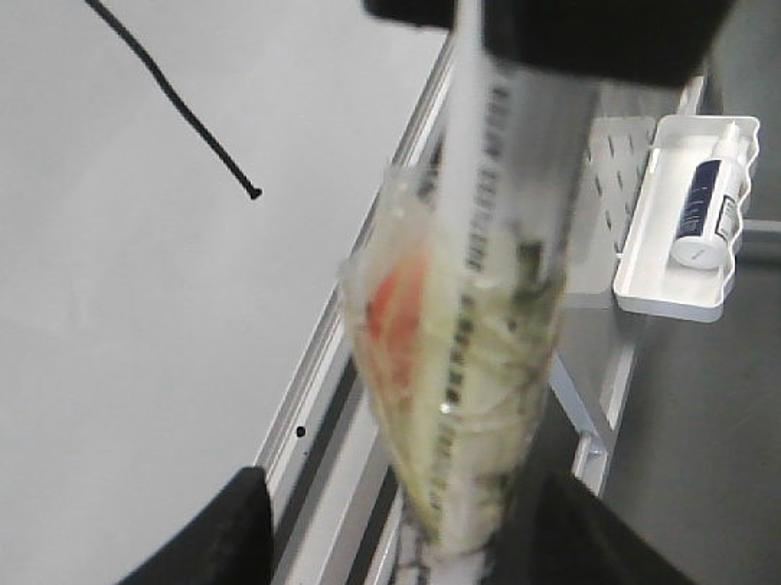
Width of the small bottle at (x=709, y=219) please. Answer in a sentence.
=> The breadth of the small bottle at (x=709, y=219) is about 4 centimeters.
